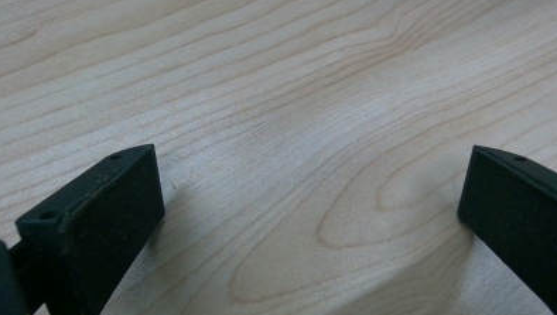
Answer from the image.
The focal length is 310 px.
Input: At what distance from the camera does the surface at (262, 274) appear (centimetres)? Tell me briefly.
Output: Maybe 8.8 cm.
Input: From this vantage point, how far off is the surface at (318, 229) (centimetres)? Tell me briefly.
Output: Looks like 9.3 cm.
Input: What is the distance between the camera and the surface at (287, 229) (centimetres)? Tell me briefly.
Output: 9.3 cm.
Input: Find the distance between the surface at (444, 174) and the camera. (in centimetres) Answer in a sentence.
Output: It's about 10.0 cm away.
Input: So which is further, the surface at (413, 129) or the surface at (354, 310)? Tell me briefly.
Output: Probably the surface at (413, 129).
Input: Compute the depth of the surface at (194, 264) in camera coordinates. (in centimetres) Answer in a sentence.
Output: I'd estimate 9.0 cm.
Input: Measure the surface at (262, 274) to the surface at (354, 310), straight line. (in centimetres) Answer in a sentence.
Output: They're about 2.7 cm apart.
